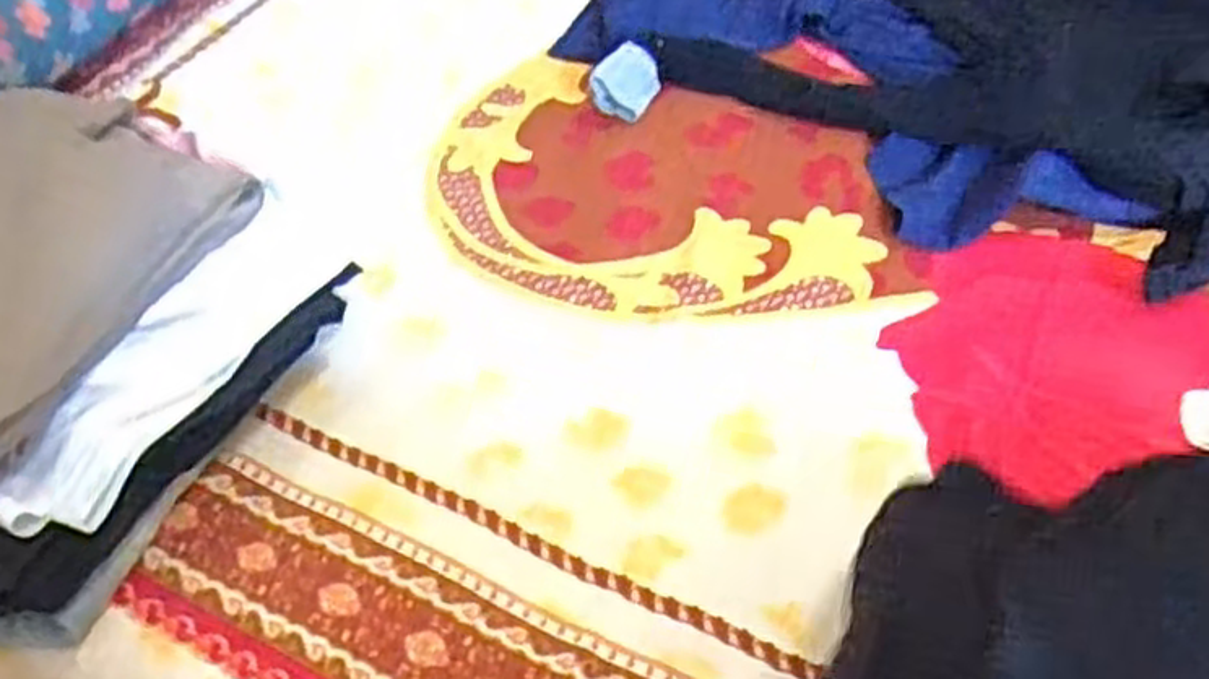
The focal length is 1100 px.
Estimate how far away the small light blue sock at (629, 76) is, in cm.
97.6
